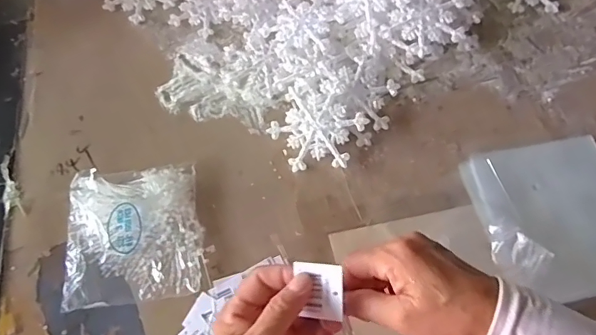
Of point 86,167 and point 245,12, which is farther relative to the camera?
point 245,12

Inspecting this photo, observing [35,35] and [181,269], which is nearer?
[181,269]

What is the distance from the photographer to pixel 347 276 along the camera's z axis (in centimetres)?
35.2

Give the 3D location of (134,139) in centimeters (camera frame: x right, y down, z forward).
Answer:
(-19.2, -3.3, 55.5)

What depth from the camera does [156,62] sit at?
61.3 centimetres

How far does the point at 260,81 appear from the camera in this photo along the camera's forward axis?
1.900 ft

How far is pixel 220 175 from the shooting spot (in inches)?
20.74

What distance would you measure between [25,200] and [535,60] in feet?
2.04

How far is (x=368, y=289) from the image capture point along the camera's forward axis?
344mm

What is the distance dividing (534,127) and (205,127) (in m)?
0.38

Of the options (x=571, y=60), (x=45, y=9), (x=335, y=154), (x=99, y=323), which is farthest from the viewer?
(x=45, y=9)

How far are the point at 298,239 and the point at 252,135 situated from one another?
0.454 feet

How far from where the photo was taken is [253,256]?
1.569 feet

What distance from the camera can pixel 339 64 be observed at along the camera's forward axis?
1.902ft

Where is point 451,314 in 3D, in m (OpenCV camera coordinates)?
(0.099, 0.095, 0.306)

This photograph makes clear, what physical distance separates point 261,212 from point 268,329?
204 mm

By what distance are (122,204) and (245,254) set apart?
0.14 meters

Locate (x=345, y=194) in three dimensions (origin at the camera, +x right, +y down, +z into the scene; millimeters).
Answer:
(51, 29, 511)

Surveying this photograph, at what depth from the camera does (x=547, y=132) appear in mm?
541

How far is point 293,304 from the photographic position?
0.32 metres

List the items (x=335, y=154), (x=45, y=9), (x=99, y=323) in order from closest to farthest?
(x=99, y=323) < (x=335, y=154) < (x=45, y=9)

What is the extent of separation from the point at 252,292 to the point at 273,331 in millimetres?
40

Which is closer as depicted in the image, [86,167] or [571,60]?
[86,167]
